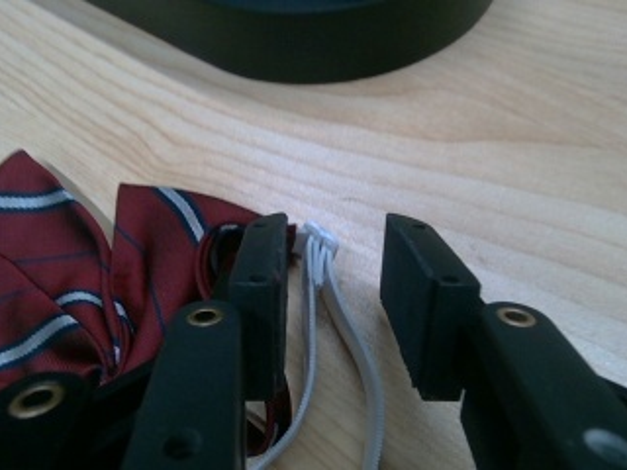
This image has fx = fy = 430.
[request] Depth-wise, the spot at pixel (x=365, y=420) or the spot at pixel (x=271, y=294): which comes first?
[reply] the spot at pixel (x=271, y=294)
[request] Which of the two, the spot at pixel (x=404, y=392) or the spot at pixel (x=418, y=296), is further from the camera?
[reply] the spot at pixel (x=404, y=392)
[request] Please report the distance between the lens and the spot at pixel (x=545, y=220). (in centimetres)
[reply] 12.5 centimeters
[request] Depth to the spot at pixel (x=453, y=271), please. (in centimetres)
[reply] 7.5 centimeters
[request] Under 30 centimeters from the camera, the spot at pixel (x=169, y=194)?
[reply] yes
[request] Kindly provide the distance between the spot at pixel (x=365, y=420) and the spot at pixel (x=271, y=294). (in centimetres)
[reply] 5.3 centimeters
